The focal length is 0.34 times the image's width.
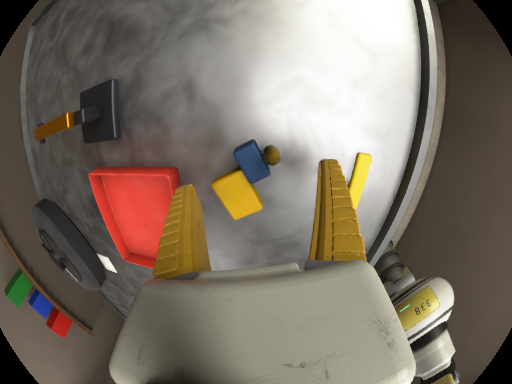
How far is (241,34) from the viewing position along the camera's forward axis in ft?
0.42

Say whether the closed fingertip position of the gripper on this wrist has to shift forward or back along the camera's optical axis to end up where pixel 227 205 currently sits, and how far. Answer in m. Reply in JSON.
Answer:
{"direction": "forward", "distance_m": 0.029}

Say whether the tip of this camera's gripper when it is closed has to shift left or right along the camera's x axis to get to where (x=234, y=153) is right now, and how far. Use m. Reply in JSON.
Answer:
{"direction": "left", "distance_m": 0.022}

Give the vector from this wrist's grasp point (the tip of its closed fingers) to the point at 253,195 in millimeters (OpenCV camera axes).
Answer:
(-3, 12, 23)

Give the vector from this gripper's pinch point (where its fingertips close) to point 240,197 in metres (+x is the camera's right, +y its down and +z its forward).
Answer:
(-0.018, 0.014, 0.024)

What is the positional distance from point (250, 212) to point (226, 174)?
5.2cm

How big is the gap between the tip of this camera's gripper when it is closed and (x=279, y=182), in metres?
0.05

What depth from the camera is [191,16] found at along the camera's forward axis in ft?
0.37

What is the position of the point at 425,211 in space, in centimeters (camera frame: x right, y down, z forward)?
(152.2, 17.5, 103.5)

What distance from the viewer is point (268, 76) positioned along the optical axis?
0.15m

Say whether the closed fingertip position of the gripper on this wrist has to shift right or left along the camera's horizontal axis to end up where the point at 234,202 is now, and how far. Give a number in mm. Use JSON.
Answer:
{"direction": "left", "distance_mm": 25}

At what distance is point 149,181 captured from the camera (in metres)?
0.20

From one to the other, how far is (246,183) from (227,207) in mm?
38

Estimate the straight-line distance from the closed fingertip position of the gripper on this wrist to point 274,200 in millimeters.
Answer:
57

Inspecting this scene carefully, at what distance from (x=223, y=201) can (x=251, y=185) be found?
37 mm

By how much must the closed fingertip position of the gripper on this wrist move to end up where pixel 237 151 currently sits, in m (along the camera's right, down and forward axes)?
(-0.019, -0.031, -0.001)

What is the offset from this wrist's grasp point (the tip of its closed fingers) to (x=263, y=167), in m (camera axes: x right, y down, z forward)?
(0.007, -0.016, 0.006)

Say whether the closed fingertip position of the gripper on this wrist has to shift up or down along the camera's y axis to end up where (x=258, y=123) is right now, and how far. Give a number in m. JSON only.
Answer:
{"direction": "up", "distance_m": 0.064}

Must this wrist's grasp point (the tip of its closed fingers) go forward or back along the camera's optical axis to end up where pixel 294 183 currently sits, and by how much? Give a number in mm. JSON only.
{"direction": "forward", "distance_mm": 38}

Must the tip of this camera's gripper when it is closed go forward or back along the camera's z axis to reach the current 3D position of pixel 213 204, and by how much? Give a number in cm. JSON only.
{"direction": "forward", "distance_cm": 5.2}
